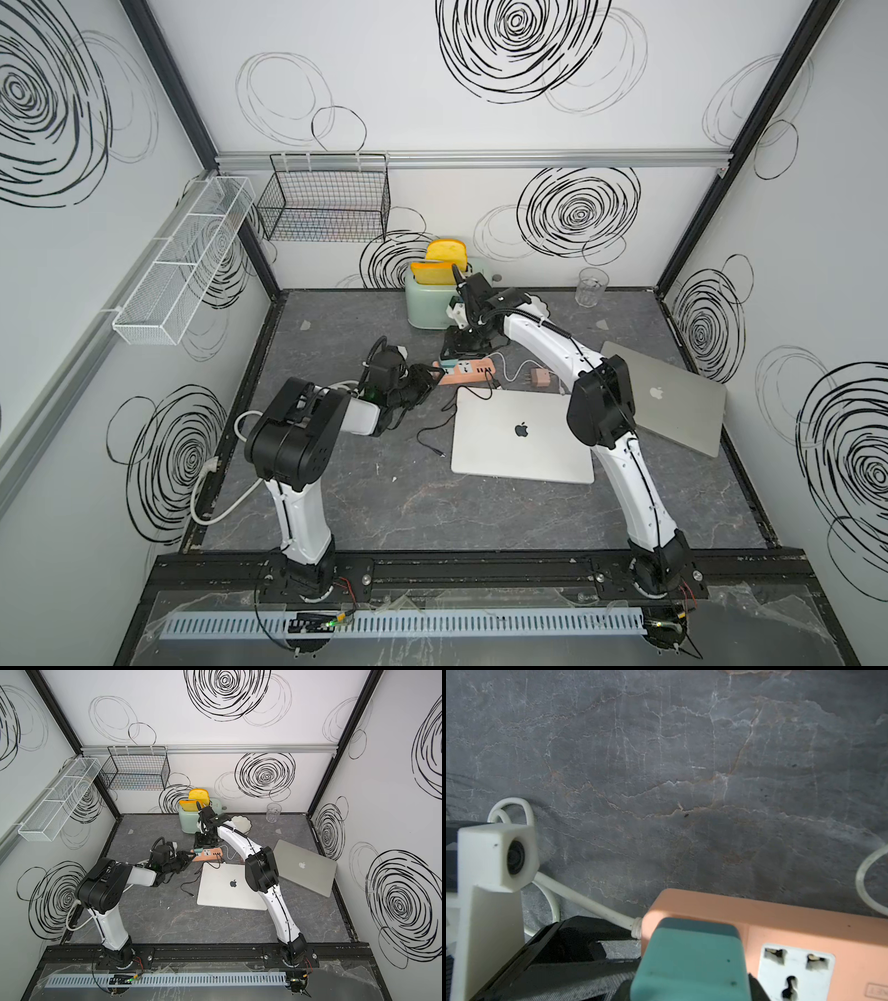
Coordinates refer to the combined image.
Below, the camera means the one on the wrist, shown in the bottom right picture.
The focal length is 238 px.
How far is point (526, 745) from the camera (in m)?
0.26
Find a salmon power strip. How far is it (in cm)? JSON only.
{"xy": [833, 971], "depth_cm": 10.5}
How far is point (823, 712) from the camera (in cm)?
13.9
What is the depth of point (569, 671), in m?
0.22
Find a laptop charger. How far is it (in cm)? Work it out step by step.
Position in the image: (689, 985)
Edges: (633, 979), (751, 996)
Span in the image = √((751 - 633)² + (996 - 979)²) = 119 px
Real span ≈ 3.9 cm
Distance from the camera = focal length · real span / span in the image = 238 · 3.9 / 119 = 7.8 cm
